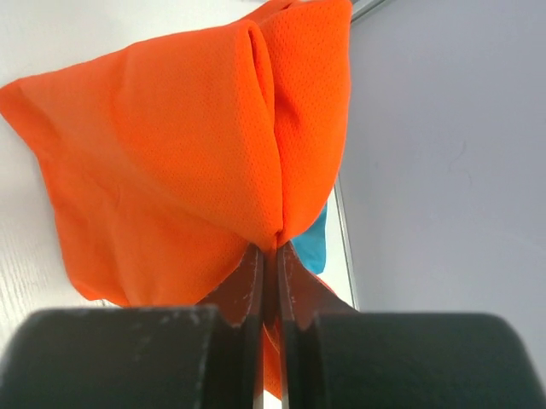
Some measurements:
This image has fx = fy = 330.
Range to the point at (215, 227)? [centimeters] 14.1 cm
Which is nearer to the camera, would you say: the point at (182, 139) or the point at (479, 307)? the point at (182, 139)
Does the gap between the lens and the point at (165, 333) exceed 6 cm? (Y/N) N
